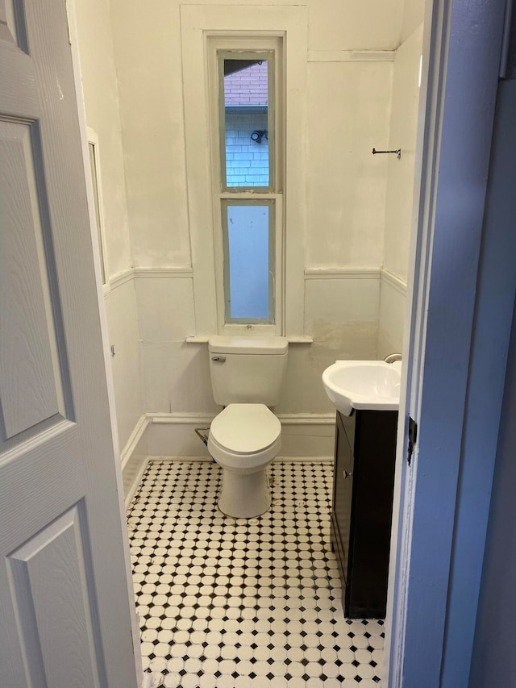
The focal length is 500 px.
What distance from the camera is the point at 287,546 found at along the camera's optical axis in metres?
2.22

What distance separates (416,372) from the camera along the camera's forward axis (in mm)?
1012

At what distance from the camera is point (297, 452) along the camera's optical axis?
2.94 meters

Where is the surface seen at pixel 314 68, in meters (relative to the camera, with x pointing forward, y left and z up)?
(2.38, -0.27, 1.31)

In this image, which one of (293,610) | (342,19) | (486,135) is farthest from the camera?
(342,19)

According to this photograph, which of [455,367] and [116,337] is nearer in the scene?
[455,367]

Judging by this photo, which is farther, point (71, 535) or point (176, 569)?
point (176, 569)

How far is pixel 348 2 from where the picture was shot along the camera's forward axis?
7.60ft

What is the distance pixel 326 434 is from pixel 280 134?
5.39ft

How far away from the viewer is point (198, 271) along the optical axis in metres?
2.66

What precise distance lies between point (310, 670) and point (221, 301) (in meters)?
1.74

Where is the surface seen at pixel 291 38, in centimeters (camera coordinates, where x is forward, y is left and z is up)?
(234, -16, 143)

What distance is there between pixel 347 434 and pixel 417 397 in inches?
31.6

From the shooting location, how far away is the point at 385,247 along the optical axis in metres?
2.56

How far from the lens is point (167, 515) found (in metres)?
2.45

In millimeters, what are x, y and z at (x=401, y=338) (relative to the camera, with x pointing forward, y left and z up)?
(2258, -644, 25)

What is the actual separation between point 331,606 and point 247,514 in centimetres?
64

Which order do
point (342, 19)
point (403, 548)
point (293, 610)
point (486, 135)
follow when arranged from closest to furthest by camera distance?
point (486, 135) → point (403, 548) → point (293, 610) → point (342, 19)

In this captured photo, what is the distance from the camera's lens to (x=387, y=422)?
1592 mm

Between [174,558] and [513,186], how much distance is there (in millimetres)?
1917

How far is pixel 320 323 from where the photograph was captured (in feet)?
8.93

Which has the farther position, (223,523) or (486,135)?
(223,523)

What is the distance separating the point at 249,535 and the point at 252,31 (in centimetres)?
235
